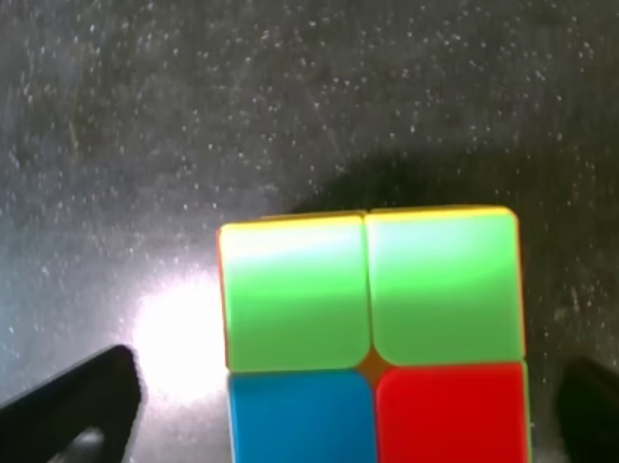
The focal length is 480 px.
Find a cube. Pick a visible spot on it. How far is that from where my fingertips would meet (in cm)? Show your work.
Where the fingertips would meet: pixel (350, 360), depth ≈ 9.9 cm
Cube: pixel (300, 413), depth ≈ 7.9 cm
Ahead = object depth − fingertip depth = 7.9 − 9.9 = -2.0 cm
Right of the fingertips ≈ -0.8 cm
Down from the fingertips ≈ 0.3 cm
Distance = √(ahead² + right² + down²) = √((-2.0)² + (-0.8)² + 0.3²) = 2.2 cm
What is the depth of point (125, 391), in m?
0.09
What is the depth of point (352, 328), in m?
0.08
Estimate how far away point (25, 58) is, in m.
0.14
